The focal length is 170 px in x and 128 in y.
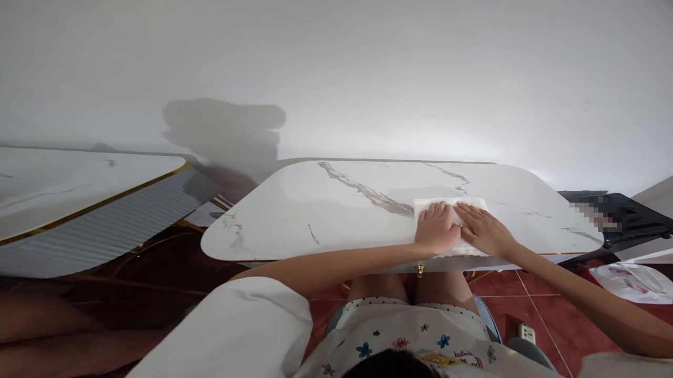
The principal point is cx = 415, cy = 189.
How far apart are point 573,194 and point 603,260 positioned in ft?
3.770

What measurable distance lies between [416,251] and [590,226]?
466 mm

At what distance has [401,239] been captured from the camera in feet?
1.073

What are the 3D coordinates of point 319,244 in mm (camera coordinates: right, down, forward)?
(-179, 135, 312)

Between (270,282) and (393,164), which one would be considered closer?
(270,282)

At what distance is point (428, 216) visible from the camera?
346mm

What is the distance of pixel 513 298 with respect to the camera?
98.8 cm

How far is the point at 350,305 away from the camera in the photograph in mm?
441

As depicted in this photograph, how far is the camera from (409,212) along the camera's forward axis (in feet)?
1.283

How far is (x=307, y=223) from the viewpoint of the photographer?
348mm

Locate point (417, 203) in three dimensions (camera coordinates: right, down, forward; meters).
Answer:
(0.002, 0.042, 0.382)

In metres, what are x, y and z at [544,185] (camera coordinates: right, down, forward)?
(0.423, -0.019, 0.555)

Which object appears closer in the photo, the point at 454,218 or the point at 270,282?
the point at 270,282

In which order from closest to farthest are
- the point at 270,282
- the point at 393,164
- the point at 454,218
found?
the point at 270,282
the point at 454,218
the point at 393,164

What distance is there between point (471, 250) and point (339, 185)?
0.389m

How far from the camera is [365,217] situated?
0.370 meters

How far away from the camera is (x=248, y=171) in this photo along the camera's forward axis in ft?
2.341

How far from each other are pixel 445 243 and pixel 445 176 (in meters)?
0.320

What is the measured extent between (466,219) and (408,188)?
0.198 metres

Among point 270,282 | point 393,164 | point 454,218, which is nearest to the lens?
point 270,282

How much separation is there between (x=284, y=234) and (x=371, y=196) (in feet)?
0.657

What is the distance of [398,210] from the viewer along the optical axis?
39.4cm
